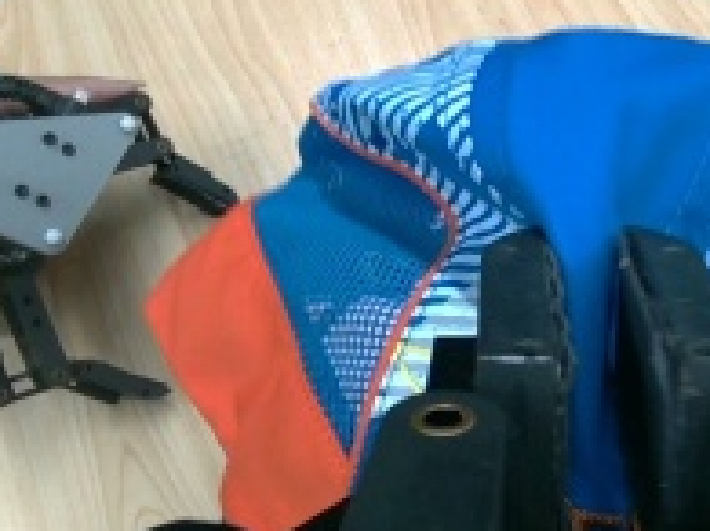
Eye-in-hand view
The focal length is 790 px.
The 3D distance between the spot at pixel (136, 281) and the spot at pixel (89, 438) comes to 77 millimeters.
Weighing the spot at pixel (668, 427) against the spot at pixel (136, 281) for camera distance, the nearer is the spot at pixel (668, 427).
The scene depth at the spot at pixel (526, 12) is 459 millimeters.
Checking the spot at pixel (566, 9) against the spot at pixel (639, 194), the one with less depth is the spot at pixel (639, 194).
The distance between the lens and the spot at pixel (671, 172) is 126 millimeters.
A straight line from the spot at pixel (671, 172) to the spot at pixel (668, 427) would be 67 millimeters long.
Seen from the camera, the spot at pixel (89, 438) lies at a depth of 389 millimeters.
